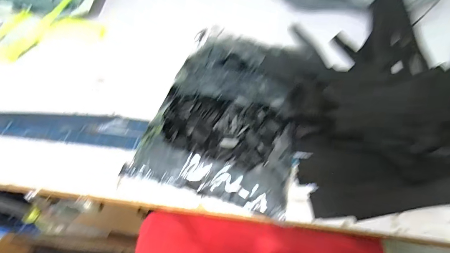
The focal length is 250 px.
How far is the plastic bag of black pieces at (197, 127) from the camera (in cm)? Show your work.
Endpoints: (123, 168), (284, 215)
Physical size ≈ 32.0 cm
Size in pixels = √((284 - 123)² + (215 - 168)²) = 168 px
Distance = focal length · physical size / size in pixels = 250 · 32.0 / 168 = 47.6 cm
